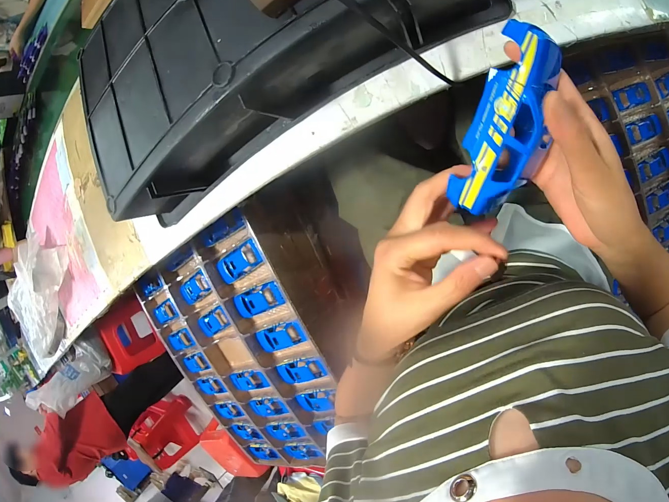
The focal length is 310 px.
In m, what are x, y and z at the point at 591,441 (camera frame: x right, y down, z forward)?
(0.138, 0.106, 0.101)

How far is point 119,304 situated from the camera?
155.1 cm

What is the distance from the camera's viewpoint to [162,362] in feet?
4.54

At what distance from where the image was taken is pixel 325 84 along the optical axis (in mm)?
251

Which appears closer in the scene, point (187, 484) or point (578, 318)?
point (578, 318)

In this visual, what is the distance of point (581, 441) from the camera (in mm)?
105

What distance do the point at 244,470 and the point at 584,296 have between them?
1658 mm

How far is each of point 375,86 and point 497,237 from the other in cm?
24.9

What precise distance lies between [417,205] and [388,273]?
0.05m

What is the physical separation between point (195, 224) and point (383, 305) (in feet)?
0.85

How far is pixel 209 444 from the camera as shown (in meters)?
1.18

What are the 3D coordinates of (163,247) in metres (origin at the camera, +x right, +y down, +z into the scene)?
(-0.243, -0.006, 0.393)

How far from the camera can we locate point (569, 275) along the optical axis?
0.934 feet

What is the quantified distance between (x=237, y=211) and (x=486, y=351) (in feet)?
1.42

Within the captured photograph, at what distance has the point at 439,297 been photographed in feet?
0.62

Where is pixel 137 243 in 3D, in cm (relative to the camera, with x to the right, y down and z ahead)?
(-30.8, -1.3, 41.3)

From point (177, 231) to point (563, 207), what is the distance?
413 millimetres

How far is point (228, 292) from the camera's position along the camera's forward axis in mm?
588

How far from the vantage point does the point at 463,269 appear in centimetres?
18.0
